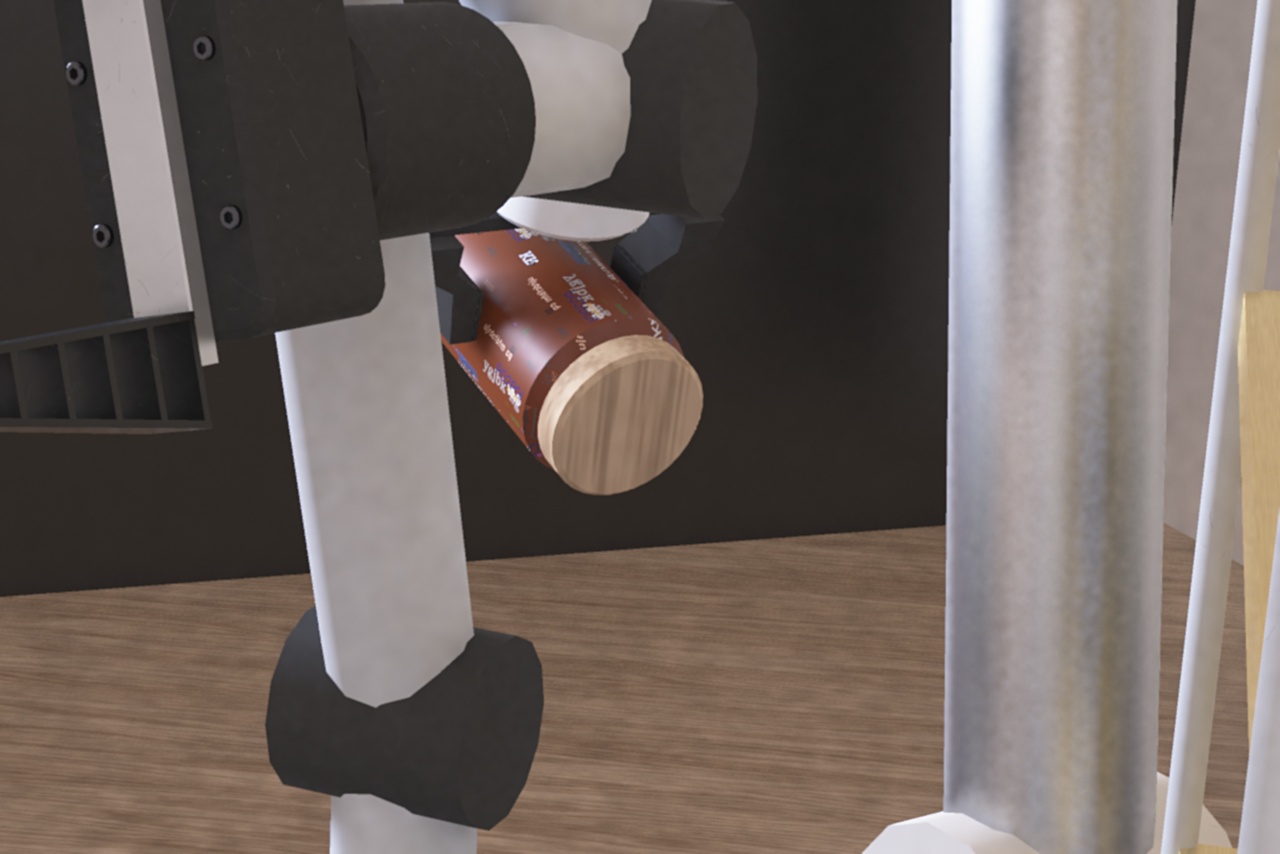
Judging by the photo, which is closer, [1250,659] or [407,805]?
[1250,659]

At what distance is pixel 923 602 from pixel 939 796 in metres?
0.793

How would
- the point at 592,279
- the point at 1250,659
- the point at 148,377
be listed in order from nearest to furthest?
the point at 1250,659 → the point at 148,377 → the point at 592,279

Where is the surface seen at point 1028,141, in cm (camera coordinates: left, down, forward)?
(-10.6, -7.8, 68.4)

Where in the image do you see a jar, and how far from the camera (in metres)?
(576,362), 0.889 metres

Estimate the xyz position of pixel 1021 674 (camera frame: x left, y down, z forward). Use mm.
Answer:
(-108, 70, 710)

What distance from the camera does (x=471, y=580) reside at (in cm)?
409.3

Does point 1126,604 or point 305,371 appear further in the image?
point 1126,604

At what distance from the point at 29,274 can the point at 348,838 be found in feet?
10.536

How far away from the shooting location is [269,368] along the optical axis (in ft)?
13.018

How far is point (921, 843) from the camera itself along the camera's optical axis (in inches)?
28.66

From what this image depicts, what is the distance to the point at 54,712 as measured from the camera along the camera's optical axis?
3.464m

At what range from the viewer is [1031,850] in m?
0.717

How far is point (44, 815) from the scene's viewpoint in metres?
3.139

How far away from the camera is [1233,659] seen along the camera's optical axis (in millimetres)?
3909

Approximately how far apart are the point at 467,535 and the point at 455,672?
3495mm

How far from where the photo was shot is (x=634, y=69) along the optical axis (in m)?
0.622

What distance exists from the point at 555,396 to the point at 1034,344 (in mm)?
241
